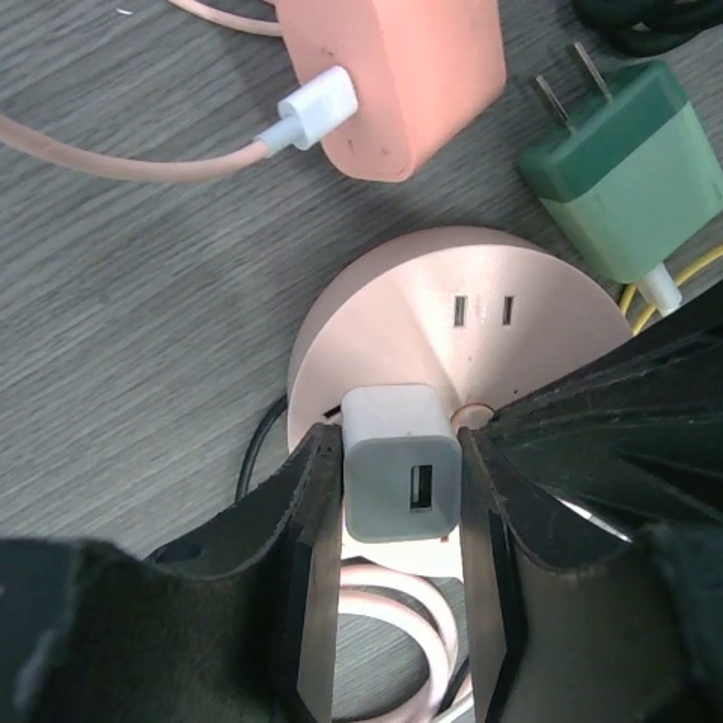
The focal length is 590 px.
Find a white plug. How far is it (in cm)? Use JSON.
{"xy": [402, 451], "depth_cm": 12.6}
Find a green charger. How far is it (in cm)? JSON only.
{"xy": [627, 173], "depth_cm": 15.1}
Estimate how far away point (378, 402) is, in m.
0.141
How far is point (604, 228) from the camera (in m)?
0.156
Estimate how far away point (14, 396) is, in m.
0.166
